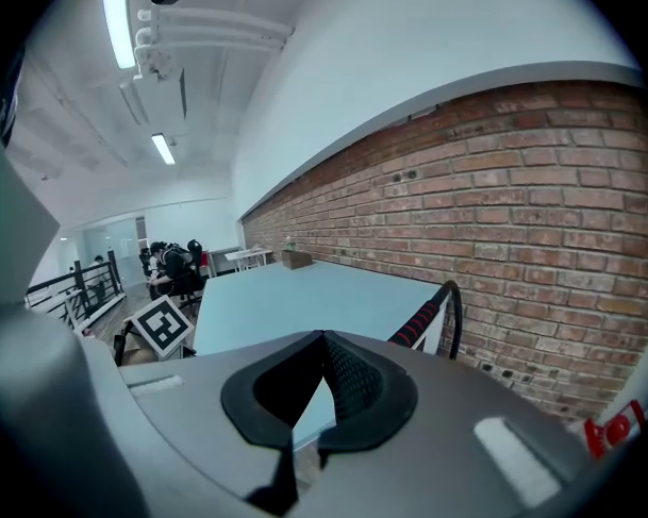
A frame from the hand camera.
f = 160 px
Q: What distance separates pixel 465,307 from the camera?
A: About 47.2 cm
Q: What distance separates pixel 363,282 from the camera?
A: About 70.1 cm
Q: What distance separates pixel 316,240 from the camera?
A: About 119.1 cm
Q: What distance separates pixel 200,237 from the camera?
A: About 346.0 cm
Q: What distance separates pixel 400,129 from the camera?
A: About 51.1 cm
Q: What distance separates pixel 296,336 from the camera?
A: About 9.9 cm
